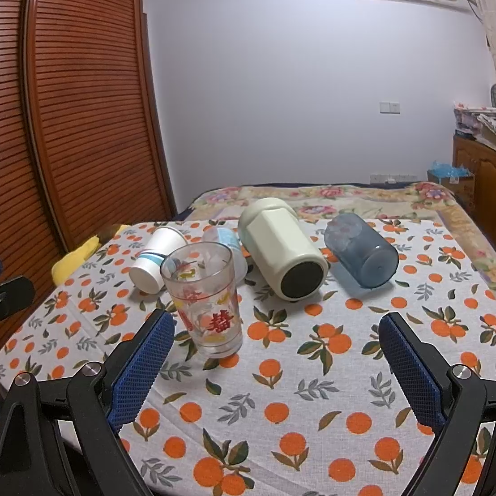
**Question:** What's the grasp width for the cream faceted cup at (282,249) in cm? A rough figure will do. Answer in a sentence.
**Answer:** The breadth of the cream faceted cup at (282,249) is about 7cm.

**Question:** Does the blue translucent cup at (362,251) stretch wider than 10cm?
**Answer:** no

**Question:** Camera-to-blue translucent cup at (362,251) range in cm? A rough figure will do. Answer in a sentence.
**Answer:** The blue translucent cup at (362,251) lies at roughly 32cm from the camera.

**Question:** Estimate the true distance between the cream faceted cup at (282,249) and the blue translucent cup at (362,251). (Unit: cm) A rough figure will do. Answer in a sentence.
**Answer:** Going straight from the cream faceted cup at (282,249) to the blue translucent cup at (362,251) covers 10cm.

